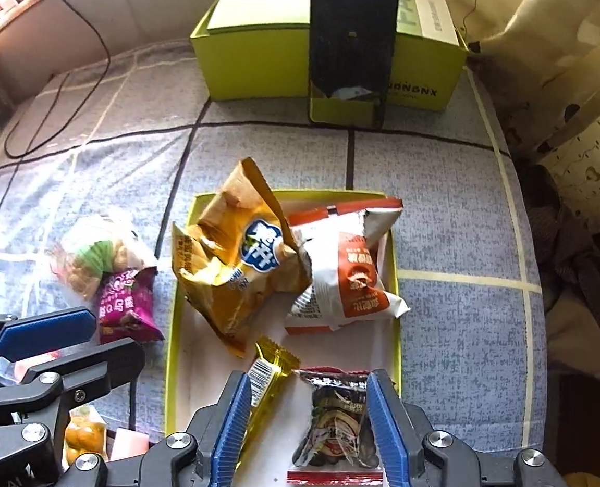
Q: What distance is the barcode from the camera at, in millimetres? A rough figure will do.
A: 193mm.
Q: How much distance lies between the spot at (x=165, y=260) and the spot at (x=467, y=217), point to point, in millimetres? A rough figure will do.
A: 270mm.
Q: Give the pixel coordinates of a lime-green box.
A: (x=256, y=61)
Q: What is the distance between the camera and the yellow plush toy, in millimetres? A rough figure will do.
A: No yellow plush toy in this image.
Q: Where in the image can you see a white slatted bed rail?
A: Not visible.
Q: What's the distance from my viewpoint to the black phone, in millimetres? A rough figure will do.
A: 247mm.
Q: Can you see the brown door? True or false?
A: False.
